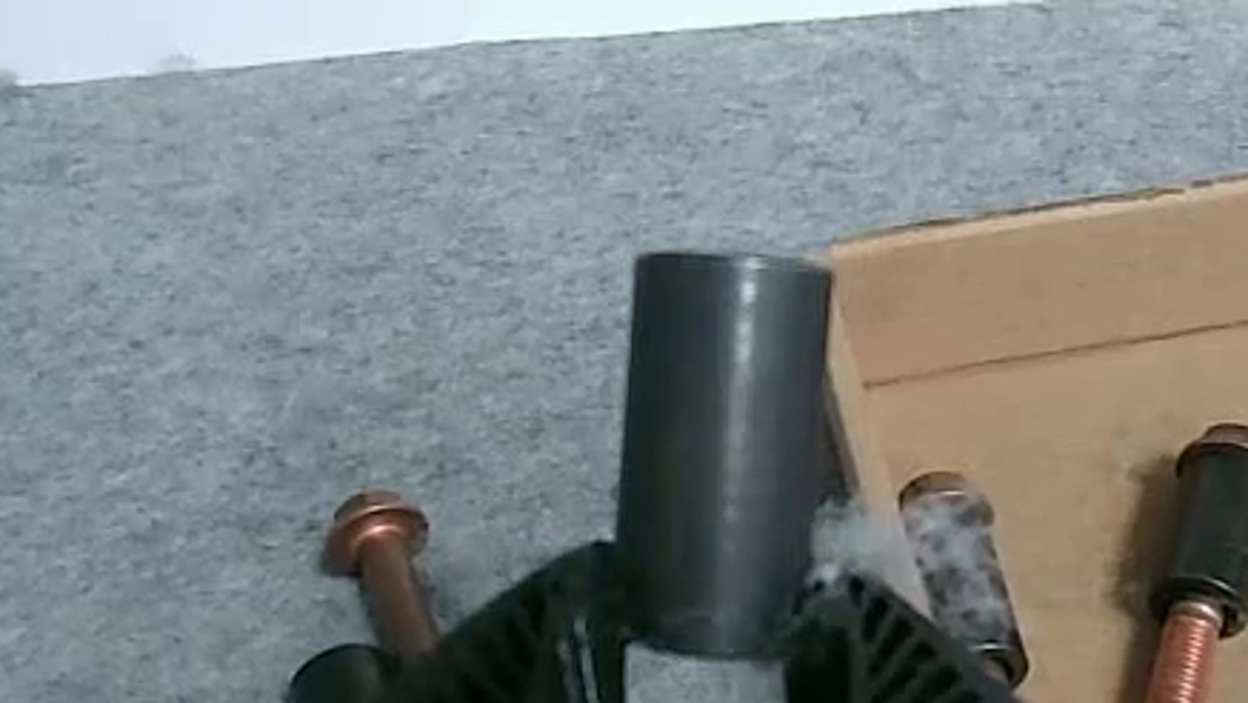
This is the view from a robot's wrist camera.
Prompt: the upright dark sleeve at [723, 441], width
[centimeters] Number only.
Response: 1.9

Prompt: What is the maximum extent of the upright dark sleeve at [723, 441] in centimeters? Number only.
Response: 3.7

